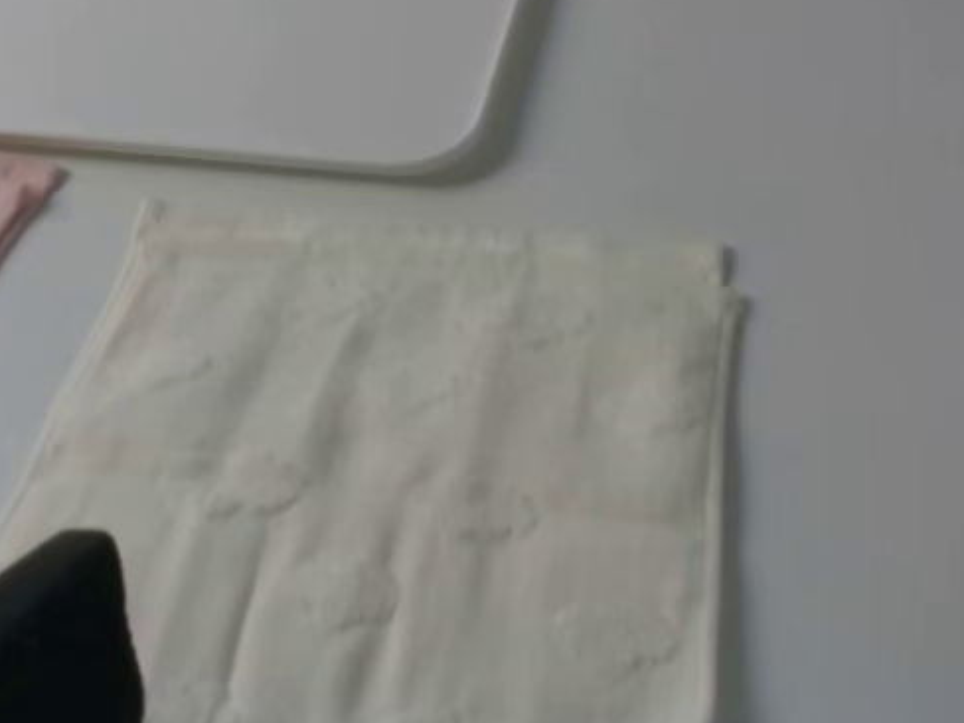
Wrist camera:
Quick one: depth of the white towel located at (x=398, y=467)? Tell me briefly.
Along the camera's viewing axis, the white towel located at (x=398, y=467) is 408 millimeters out.
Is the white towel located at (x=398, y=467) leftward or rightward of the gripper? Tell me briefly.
To reach the white towel located at (x=398, y=467), the hand has to go left.
